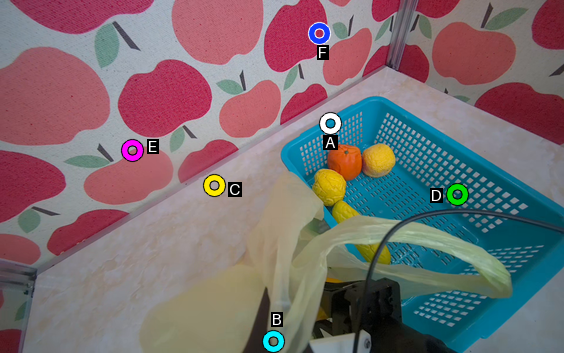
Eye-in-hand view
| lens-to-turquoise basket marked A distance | 0.419 metres |
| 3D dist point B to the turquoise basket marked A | 0.400 metres |
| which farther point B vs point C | point C |
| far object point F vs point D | point F |
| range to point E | 0.449 metres |
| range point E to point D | 0.664 metres |
